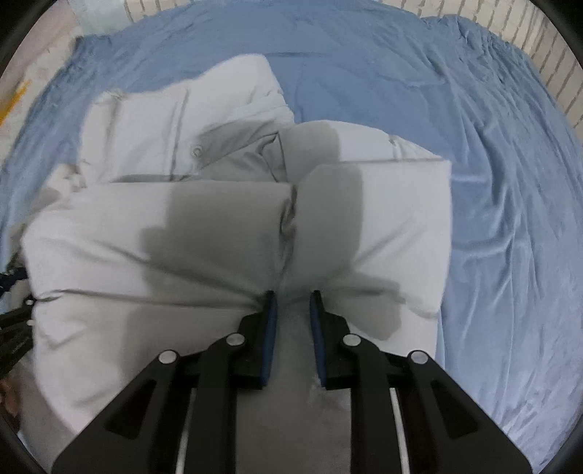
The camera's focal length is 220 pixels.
camera range to pixel (469, 330) (m) ... 0.13
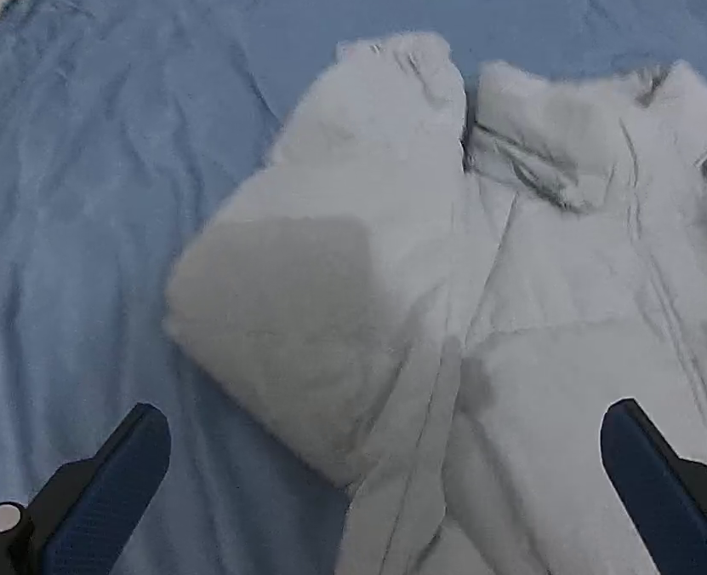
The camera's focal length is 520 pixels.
camera range to pixel (201, 15) (m) ... 0.62
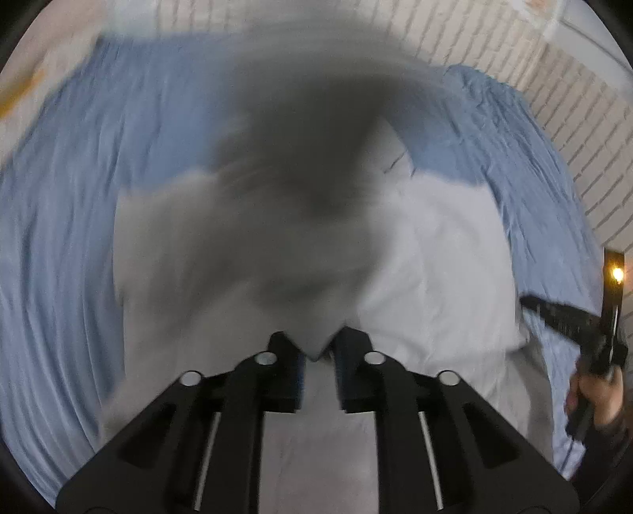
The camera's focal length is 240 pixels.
camera range to pixel (459, 147) (m) ... 0.44
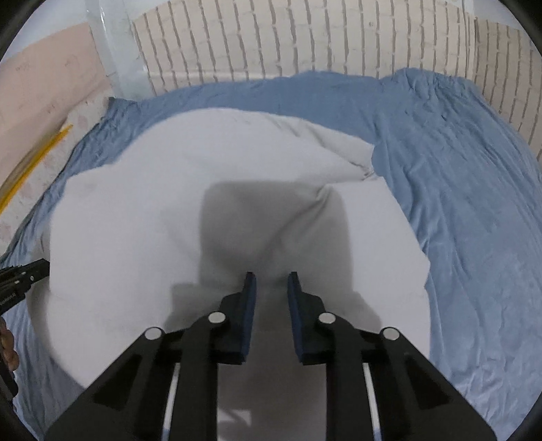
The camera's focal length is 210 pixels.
camera range to pixel (205, 64) (m) ... 0.80
